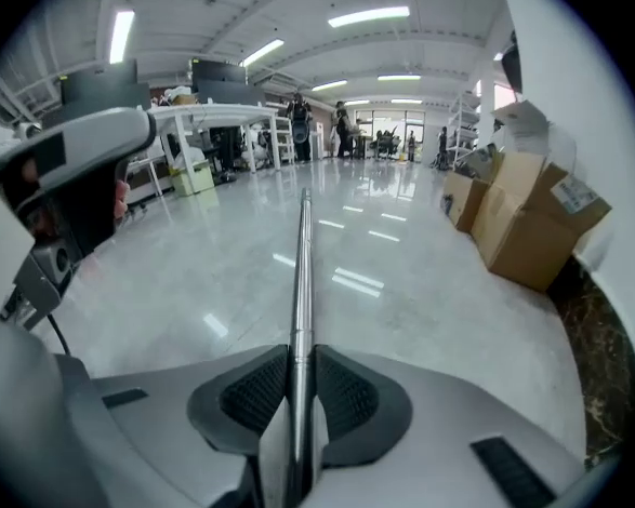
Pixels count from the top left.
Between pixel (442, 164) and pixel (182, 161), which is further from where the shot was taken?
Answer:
pixel (442, 164)
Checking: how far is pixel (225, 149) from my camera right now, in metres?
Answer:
2.74
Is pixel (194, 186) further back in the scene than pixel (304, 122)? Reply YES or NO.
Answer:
NO
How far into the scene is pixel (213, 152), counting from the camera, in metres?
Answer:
1.90
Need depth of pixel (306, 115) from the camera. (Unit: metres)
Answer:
2.61
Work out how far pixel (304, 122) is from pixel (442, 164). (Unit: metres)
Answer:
3.68
